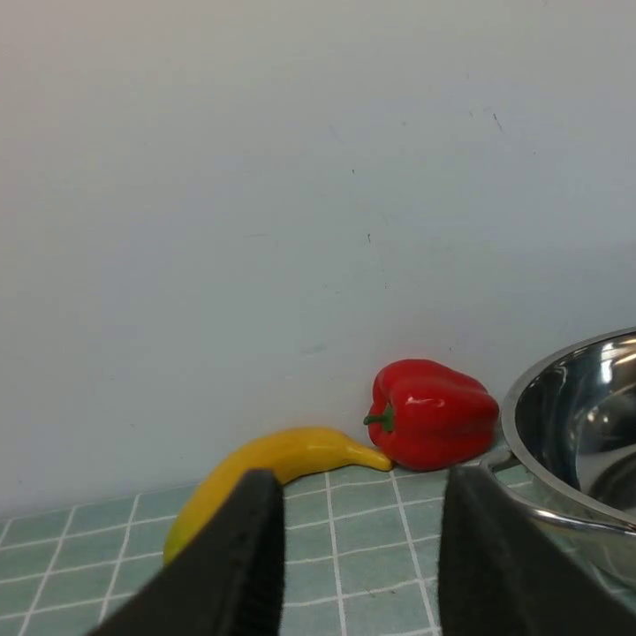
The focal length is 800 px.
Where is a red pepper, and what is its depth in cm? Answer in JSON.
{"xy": [434, 412], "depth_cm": 56.8}
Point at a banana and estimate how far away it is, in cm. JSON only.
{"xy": [296, 451], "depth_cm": 61.7}
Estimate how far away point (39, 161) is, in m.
0.54
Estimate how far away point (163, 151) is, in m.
0.55
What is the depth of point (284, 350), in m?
0.62
